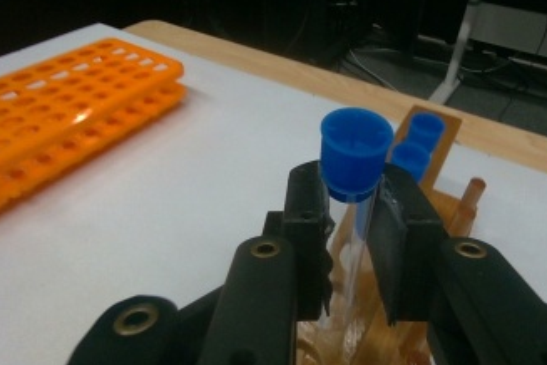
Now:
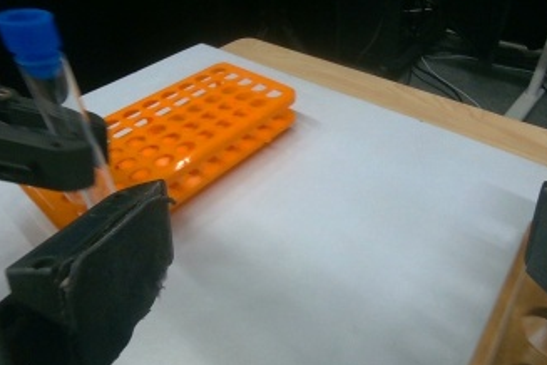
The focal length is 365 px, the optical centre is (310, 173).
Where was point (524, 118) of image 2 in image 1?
[443, 104]
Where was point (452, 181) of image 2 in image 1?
hidden
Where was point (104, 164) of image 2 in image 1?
moved
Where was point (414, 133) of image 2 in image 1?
[304, 105]
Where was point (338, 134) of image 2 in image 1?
[231, 108]
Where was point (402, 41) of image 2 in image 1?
[329, 33]
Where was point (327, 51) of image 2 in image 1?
[255, 42]
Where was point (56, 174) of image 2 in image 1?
moved
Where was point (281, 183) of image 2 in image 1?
[167, 155]
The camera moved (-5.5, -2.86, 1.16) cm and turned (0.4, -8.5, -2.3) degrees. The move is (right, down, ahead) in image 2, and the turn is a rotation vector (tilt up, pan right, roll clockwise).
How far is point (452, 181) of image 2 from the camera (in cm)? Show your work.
In image 1: hidden, so can't triangulate
Depth by eye ≈ 33.7 cm
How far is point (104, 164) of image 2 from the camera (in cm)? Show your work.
In image 1: it moved, so can't triangulate
Depth by eye ≈ 15.8 cm
